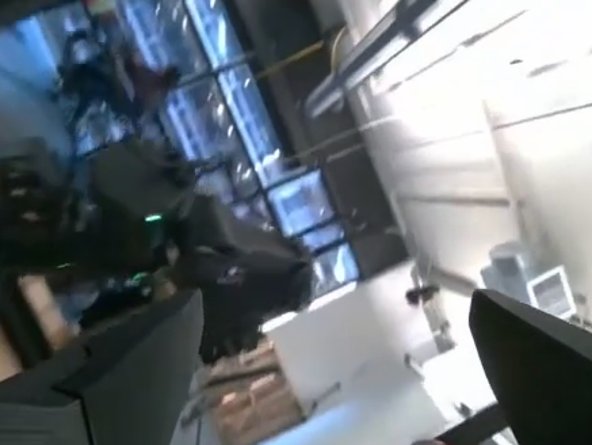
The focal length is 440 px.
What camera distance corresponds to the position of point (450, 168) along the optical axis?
145.12 inches

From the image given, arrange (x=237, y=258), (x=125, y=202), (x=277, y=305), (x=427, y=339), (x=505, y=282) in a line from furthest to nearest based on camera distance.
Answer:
(x=427, y=339), (x=505, y=282), (x=277, y=305), (x=237, y=258), (x=125, y=202)

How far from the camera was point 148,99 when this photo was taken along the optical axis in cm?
391.7

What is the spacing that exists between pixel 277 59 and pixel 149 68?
120.9cm

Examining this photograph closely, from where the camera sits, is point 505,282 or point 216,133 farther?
point 216,133

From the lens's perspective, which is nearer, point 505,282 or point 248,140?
point 505,282

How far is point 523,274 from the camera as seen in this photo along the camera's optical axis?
276.1 cm

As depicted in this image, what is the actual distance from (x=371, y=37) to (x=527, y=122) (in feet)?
3.66

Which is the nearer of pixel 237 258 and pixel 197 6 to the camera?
pixel 237 258

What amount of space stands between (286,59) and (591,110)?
286.8cm

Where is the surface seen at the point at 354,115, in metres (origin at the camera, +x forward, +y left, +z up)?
(4.677, -0.625, 1.133)

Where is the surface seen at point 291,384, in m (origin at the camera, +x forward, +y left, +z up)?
(4.611, 0.039, -1.706)

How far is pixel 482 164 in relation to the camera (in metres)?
3.26

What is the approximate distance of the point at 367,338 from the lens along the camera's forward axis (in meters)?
4.80

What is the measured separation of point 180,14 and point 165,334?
4.63m

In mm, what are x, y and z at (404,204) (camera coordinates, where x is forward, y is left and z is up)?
(4740, -1178, 198)

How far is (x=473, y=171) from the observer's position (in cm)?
339.5

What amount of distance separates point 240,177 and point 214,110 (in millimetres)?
675

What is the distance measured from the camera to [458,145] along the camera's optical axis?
3.44 metres

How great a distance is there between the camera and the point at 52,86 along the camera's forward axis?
3972 mm

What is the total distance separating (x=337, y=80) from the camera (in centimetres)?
315.1

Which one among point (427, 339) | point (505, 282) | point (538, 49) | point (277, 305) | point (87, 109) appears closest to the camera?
point (277, 305)

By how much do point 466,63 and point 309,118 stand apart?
1791 mm
